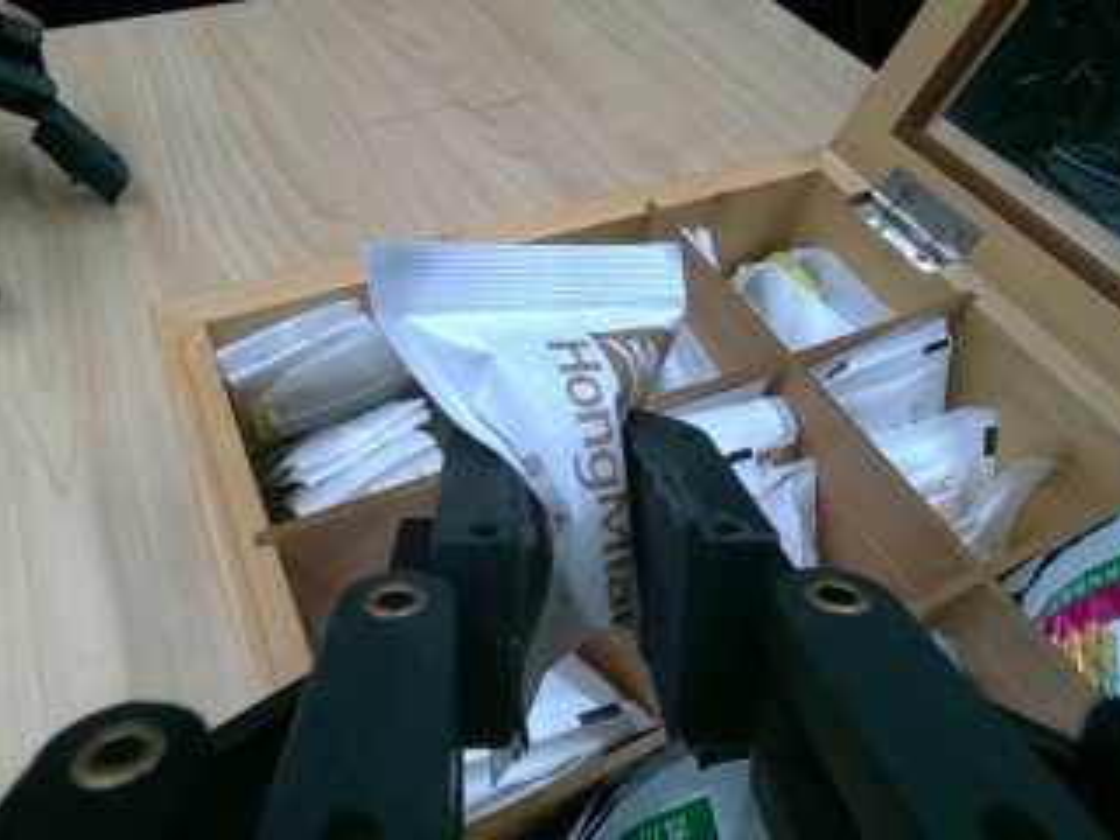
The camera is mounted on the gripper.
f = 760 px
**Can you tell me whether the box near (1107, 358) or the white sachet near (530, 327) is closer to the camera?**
white sachet

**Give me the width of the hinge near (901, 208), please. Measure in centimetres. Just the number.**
1.8

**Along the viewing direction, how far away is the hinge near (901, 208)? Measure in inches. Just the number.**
9.7

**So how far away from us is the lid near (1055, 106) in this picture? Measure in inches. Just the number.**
58.2

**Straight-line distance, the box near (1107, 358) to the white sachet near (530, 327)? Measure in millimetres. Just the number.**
193

